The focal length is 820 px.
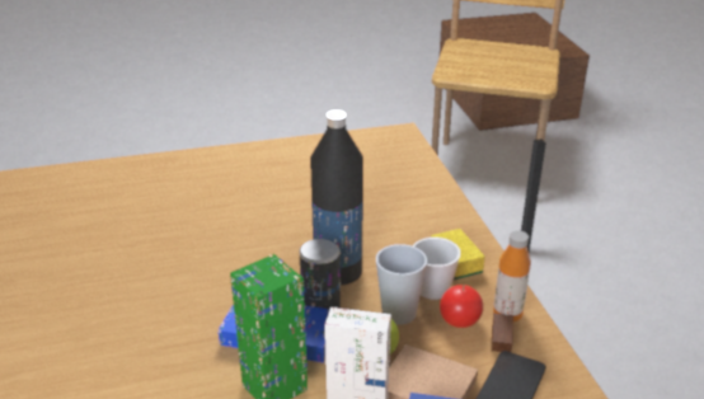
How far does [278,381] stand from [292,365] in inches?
1.21

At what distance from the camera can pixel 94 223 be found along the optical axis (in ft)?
5.284

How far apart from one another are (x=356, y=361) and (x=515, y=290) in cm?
33.7

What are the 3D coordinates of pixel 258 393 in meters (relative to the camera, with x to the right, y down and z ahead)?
(-0.136, 0.283, 1.193)

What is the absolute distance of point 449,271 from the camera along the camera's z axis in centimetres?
137.4

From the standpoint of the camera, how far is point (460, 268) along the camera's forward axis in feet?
4.742

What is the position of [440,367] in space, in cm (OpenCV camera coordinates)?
(13.5, 25.7, 123.7)

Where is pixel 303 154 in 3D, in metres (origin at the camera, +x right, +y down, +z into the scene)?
(-0.108, -0.100, 1.842)

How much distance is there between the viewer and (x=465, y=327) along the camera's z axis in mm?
1327

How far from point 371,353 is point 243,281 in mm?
199

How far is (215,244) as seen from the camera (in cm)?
155.0

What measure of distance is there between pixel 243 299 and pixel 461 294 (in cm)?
38.3

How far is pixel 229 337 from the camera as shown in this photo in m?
1.300

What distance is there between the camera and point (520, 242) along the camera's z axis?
4.212 feet

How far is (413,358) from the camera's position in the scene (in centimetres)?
125.3

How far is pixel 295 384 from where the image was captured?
47.38 inches
